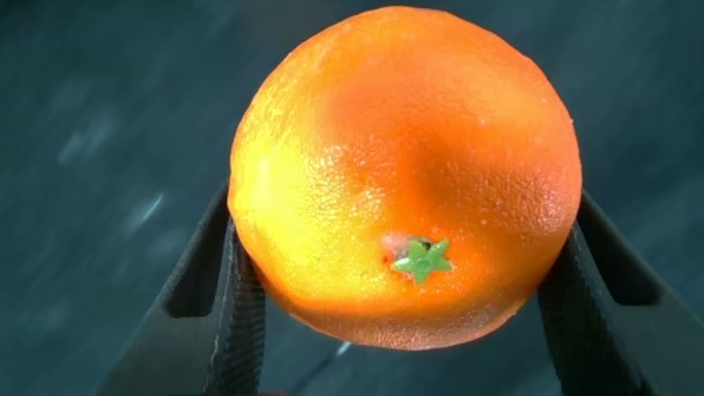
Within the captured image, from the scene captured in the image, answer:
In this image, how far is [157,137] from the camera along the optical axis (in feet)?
0.562

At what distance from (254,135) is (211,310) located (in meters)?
0.036

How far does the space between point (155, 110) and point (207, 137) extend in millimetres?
21

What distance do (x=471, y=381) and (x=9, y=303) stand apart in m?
0.223

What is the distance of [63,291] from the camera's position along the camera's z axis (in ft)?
0.586

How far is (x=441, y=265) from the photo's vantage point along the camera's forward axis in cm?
8.0

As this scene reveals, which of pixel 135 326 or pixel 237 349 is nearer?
pixel 237 349

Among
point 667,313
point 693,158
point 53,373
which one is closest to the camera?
point 667,313

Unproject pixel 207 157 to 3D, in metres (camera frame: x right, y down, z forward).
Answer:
(-0.058, -0.016, 0.178)

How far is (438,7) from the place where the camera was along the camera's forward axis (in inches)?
7.26

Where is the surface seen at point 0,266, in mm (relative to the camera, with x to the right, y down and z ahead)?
(-134, 26, 170)

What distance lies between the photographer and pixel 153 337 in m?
0.079

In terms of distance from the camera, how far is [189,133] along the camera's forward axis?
0.570 feet

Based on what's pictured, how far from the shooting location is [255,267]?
0.092 m

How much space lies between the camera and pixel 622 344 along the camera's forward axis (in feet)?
0.237

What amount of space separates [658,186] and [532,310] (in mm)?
99

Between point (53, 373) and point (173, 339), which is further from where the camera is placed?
point (53, 373)

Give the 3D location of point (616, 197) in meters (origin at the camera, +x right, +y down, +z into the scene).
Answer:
(0.144, 0.000, 0.241)

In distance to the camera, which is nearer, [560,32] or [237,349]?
[237,349]

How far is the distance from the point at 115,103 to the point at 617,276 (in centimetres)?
16.7

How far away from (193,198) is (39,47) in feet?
0.242

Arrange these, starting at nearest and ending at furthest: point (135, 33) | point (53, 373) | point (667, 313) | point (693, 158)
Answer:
point (667, 313)
point (135, 33)
point (53, 373)
point (693, 158)

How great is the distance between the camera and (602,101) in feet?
0.724
